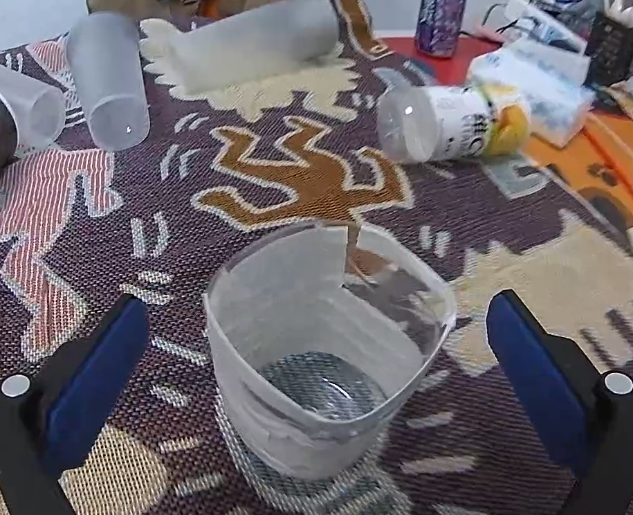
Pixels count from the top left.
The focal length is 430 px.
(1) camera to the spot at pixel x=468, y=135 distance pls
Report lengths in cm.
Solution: 31.4
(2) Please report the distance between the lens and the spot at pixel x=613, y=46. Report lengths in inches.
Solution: 20.1
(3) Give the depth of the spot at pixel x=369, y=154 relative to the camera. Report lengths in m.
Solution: 0.349
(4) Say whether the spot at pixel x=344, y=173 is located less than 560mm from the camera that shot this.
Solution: Yes.
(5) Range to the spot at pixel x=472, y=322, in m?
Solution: 0.240
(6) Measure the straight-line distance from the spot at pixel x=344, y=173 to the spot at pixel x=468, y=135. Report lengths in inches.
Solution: 4.1
